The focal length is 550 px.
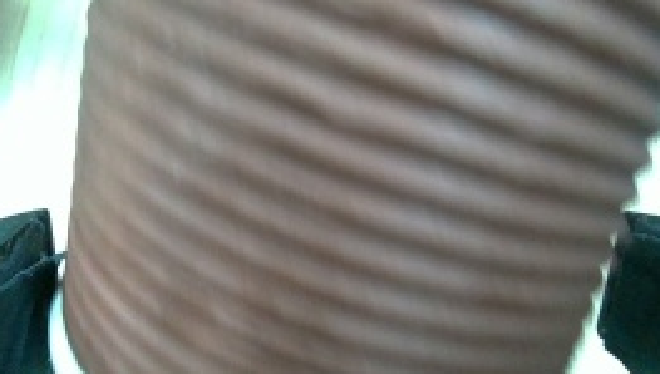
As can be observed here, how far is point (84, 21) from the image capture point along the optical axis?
0.548ft

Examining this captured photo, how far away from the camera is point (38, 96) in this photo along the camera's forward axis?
0.158m

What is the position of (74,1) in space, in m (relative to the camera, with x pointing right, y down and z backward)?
(-0.082, -0.059, -0.168)

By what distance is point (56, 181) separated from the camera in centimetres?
15.3

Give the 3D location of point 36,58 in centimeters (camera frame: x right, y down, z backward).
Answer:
(-9.1, -4.0, -16.1)

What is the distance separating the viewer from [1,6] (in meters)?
0.163

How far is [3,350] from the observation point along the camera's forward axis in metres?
0.064

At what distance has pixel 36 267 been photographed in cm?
7.0

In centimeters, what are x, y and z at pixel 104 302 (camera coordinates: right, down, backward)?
(-2.2, 1.1, -5.1)

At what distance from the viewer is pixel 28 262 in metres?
0.070

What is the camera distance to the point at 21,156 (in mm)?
153

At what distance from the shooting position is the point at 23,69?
16.0 centimetres
